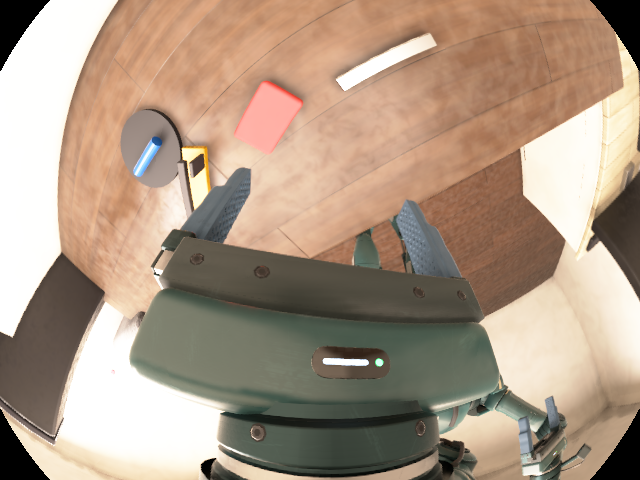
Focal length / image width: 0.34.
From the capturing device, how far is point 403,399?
3.9 cm

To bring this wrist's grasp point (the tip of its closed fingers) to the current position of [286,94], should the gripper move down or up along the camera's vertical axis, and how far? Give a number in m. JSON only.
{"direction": "up", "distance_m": 0.188}

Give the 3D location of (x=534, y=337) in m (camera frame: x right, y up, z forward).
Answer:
(3.442, -1.565, 2.013)

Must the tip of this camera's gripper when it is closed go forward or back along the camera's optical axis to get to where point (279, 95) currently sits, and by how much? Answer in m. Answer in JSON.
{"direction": "forward", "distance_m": 0.126}

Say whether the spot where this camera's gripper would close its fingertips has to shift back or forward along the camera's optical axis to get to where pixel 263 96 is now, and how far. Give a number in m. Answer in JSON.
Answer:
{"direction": "forward", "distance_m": 0.126}

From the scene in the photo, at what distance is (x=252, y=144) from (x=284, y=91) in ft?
0.339

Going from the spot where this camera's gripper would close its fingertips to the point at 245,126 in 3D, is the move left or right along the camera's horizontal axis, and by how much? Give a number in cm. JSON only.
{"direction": "left", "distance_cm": 12.7}

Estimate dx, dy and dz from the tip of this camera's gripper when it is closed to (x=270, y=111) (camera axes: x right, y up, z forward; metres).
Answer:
(-0.083, 0.168, 0.143)

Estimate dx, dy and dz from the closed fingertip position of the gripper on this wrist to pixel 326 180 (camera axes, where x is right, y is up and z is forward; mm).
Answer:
(6, 81, 253)

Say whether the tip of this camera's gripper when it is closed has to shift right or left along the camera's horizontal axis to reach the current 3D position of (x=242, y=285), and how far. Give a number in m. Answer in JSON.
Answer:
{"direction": "left", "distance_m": 0.027}

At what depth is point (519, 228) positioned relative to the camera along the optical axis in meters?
1.599

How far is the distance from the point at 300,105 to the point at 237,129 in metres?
0.111

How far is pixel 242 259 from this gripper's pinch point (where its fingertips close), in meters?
0.099

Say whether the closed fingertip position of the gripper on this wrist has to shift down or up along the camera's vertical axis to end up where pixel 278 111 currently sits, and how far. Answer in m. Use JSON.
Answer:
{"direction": "up", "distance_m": 0.167}

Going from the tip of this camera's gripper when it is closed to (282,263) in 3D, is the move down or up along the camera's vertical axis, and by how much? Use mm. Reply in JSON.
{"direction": "down", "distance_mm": 39}

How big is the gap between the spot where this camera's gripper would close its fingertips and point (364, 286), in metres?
0.097

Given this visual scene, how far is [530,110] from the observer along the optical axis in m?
0.250

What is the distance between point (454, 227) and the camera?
1.620 m

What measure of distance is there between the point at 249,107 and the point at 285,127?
68 mm

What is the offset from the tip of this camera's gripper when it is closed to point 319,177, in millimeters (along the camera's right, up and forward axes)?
(-7, 85, 249)
